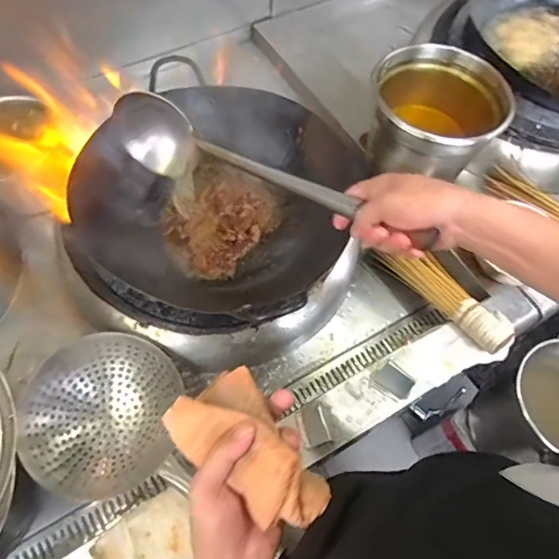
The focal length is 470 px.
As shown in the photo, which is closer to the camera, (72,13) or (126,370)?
(126,370)

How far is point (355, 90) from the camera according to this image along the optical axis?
104.0 centimetres

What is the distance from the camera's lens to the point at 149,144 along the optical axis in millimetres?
723

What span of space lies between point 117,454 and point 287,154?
1.843 feet

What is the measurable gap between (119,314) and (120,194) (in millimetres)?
191

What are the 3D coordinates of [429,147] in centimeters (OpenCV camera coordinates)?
(24.1, -21.3, 76.0)

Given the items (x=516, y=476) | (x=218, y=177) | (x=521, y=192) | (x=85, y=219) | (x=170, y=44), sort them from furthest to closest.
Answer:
(x=170, y=44), (x=521, y=192), (x=218, y=177), (x=85, y=219), (x=516, y=476)

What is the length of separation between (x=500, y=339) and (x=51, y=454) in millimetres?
692

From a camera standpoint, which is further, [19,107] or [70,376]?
[19,107]

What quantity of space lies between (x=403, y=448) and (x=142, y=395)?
86.5cm

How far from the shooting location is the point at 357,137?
38.54 inches

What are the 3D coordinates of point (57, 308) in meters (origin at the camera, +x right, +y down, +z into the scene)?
(-0.433, 0.057, 0.916)

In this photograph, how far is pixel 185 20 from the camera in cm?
108.4

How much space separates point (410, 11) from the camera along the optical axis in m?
1.244

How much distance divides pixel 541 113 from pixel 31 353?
1034 mm

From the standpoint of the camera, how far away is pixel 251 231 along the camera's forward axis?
784 millimetres

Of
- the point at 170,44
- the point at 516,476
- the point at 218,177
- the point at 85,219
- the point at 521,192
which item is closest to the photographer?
the point at 516,476

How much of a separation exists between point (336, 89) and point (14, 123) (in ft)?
2.125

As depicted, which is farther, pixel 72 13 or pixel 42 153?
pixel 72 13

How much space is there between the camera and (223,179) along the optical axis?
2.706 feet

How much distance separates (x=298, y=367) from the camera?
0.819 metres

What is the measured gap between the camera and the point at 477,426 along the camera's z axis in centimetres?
113.3

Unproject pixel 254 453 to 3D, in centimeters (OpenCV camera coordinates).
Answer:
(-2.0, 13.9, 37.7)
